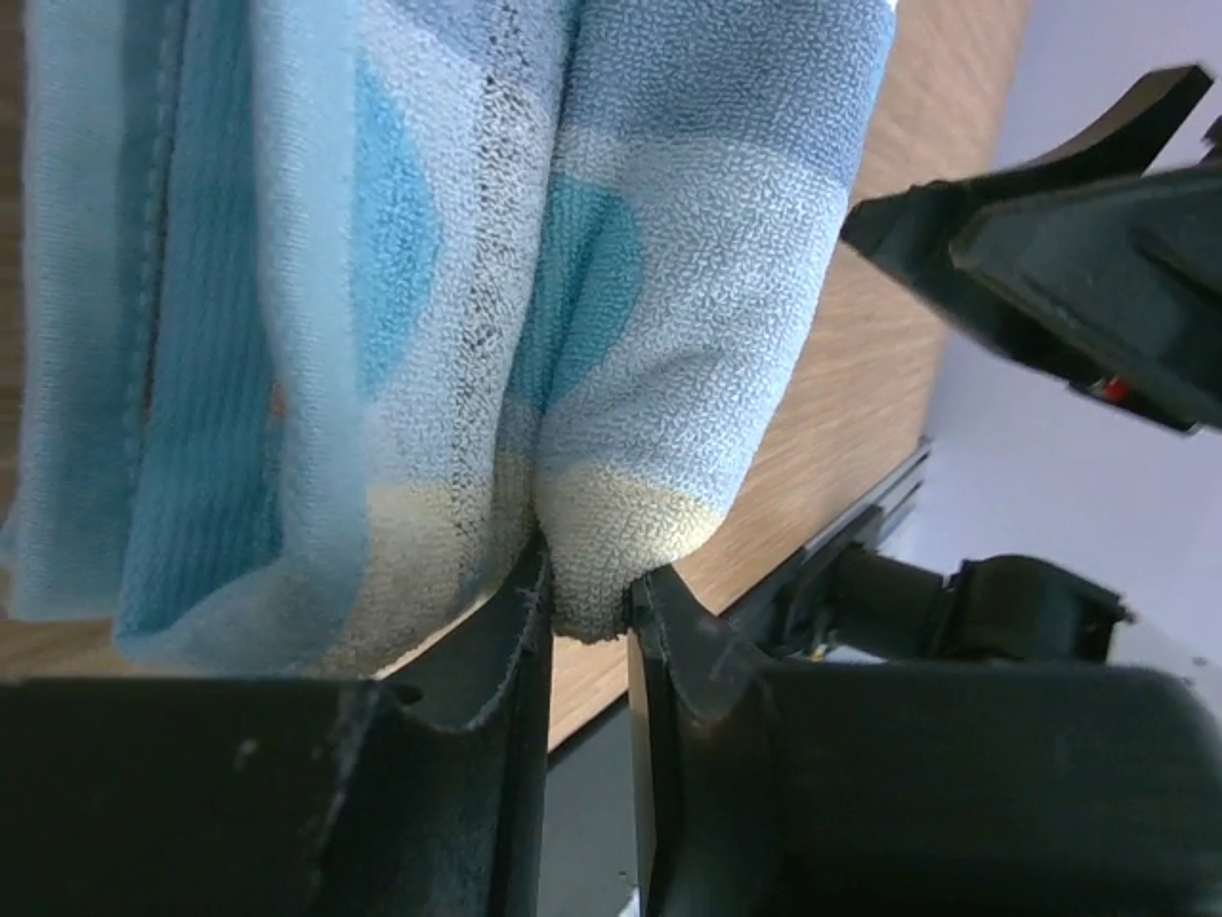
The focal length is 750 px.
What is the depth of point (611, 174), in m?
0.13
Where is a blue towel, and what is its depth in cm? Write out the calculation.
Pixel: (405, 285)
Endpoints: (27, 337), (804, 337)
Size in the image = 804 - 27 = 777 px
True size ~ 11.3 cm
Distance from the camera = focal length * true size / size in the image = 750 * 11.3 / 777 = 10.9 cm
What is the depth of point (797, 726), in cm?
3.6
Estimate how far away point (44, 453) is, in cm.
9.2
